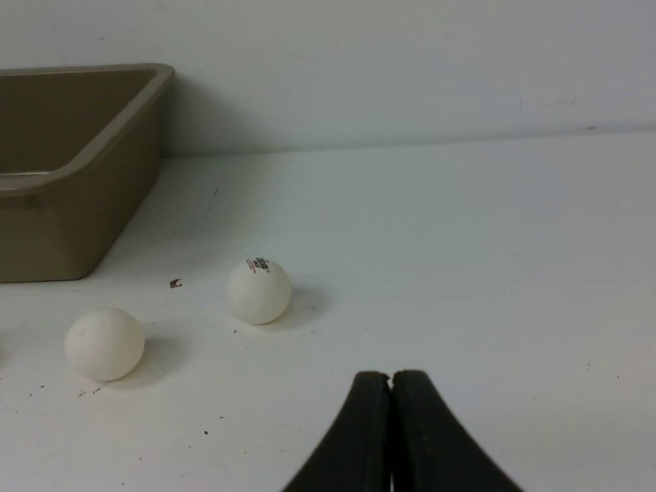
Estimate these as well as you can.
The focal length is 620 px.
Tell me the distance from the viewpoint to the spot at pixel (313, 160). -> 57.2 centimeters
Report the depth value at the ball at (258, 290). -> 35.9 centimeters
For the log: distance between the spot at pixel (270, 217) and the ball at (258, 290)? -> 14.2 centimeters
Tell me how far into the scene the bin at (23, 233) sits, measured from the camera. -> 40.6 centimeters
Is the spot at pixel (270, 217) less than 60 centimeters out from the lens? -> yes
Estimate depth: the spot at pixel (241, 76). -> 56.5 centimeters
